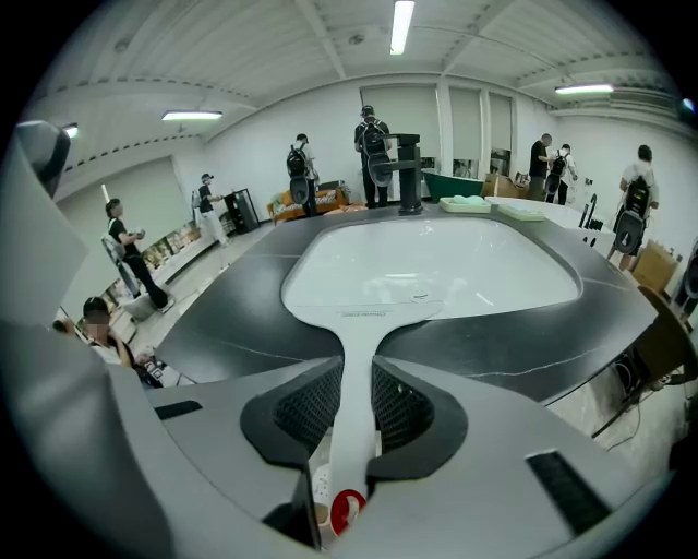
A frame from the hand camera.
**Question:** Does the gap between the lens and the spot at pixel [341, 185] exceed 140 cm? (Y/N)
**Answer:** Y

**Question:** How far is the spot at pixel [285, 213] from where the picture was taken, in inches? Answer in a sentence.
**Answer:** Along the camera's viewing axis, the spot at pixel [285, 213] is 125.0 in out.

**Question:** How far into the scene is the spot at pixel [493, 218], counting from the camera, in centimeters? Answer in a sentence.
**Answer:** The spot at pixel [493, 218] has a depth from the camera of 31.2 cm.

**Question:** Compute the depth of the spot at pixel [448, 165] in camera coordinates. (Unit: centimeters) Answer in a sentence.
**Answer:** The distance between the lens and the spot at pixel [448, 165] is 275.6 cm.

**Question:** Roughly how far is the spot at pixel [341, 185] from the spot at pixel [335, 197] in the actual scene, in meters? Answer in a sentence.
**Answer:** As the crow flies, the spot at pixel [341, 185] to the spot at pixel [335, 197] is 0.486 m.

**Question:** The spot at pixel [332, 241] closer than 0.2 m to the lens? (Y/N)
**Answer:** N

